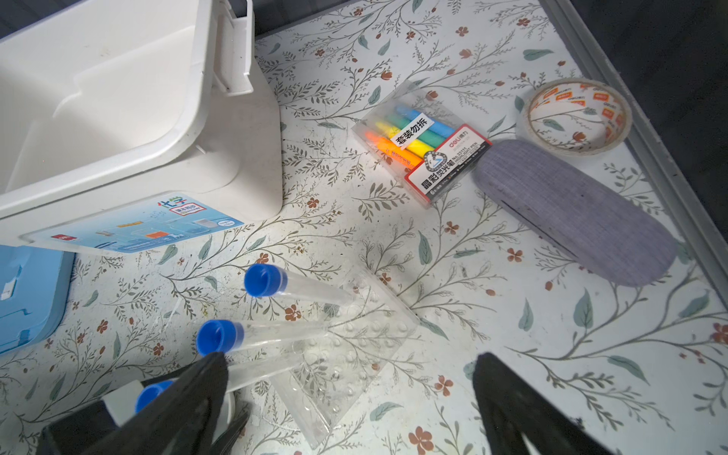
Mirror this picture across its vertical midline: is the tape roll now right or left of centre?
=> left
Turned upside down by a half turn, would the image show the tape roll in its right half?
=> no
